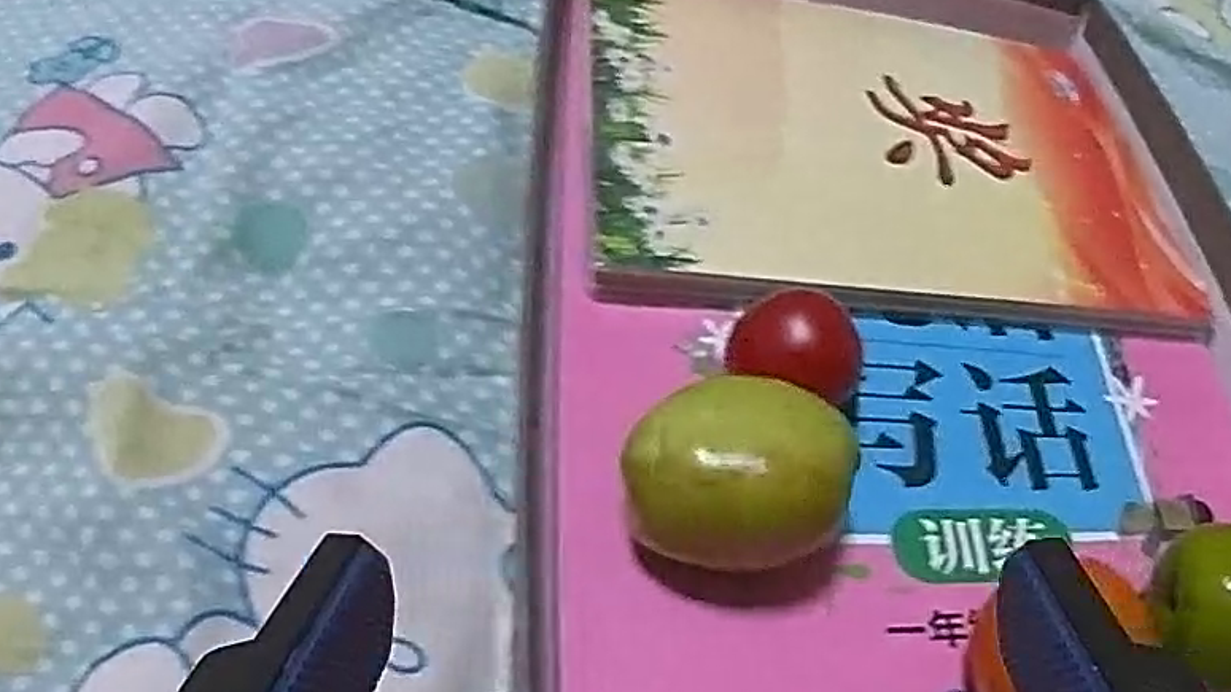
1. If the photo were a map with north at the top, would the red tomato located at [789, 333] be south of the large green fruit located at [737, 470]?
No
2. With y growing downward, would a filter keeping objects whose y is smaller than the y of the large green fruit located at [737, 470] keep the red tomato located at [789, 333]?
Yes
